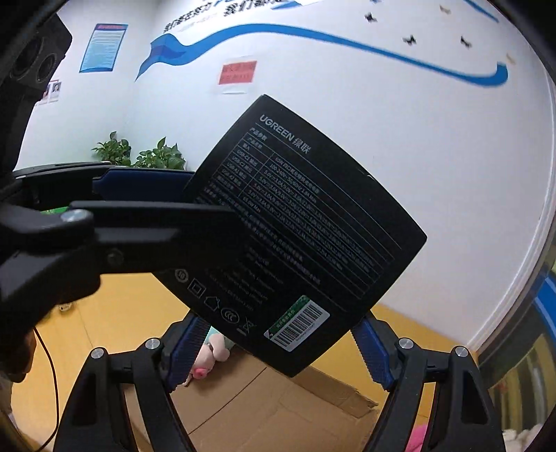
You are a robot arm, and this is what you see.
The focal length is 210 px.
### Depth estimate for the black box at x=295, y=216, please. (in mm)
86 millimetres

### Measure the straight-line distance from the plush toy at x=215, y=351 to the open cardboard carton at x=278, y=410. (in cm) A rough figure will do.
19 centimetres

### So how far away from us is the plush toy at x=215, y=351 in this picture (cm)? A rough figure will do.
38 centimetres

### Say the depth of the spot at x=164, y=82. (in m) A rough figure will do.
1.06 metres

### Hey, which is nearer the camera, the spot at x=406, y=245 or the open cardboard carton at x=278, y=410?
The spot at x=406, y=245

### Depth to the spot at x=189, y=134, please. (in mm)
1051 millimetres

